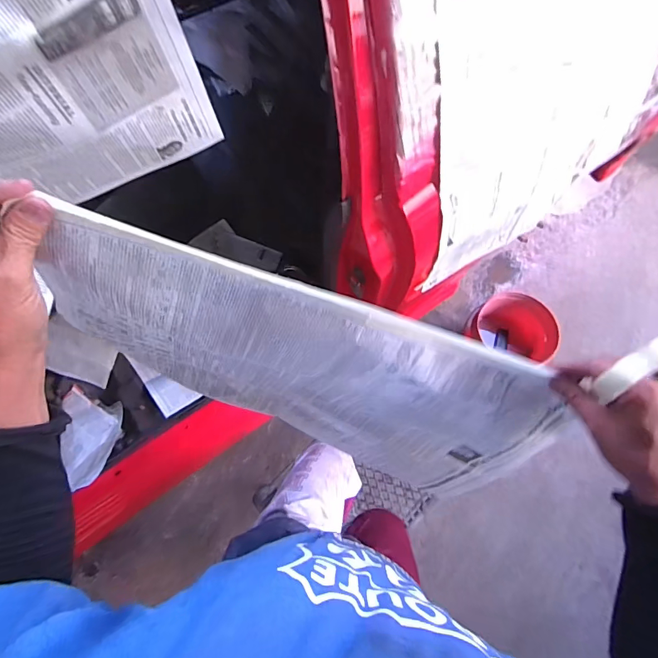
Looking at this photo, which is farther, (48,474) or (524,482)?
(524,482)

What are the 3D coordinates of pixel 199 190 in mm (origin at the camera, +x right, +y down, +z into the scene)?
(-439, -469, 1400)

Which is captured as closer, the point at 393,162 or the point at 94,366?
the point at 393,162

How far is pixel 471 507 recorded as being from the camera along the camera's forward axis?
67.10 inches

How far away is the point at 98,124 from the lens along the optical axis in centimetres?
48.7

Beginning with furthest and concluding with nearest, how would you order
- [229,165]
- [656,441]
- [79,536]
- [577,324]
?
[577,324] → [229,165] → [79,536] → [656,441]

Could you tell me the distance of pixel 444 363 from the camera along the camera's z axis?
0.391 metres

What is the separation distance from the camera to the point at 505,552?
165.5 centimetres

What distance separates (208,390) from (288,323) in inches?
9.60

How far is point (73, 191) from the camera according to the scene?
55.6 cm

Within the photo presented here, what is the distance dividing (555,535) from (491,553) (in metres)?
0.257

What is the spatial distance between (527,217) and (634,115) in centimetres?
30.8

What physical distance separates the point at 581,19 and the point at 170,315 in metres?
0.824

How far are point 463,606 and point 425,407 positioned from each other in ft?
5.348

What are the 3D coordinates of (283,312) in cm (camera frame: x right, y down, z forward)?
(-4.0, -1.4, 35.8)

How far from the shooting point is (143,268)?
0.329 meters

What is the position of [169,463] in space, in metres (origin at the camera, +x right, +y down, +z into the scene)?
(-0.472, 0.397, 1.220)

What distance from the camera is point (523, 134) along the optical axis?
0.778 m

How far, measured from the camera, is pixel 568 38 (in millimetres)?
699

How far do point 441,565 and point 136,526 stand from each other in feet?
4.165

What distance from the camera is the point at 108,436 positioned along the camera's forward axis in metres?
1.202

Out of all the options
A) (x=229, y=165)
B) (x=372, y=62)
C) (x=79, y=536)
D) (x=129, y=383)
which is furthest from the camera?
(x=229, y=165)

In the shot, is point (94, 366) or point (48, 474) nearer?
point (48, 474)
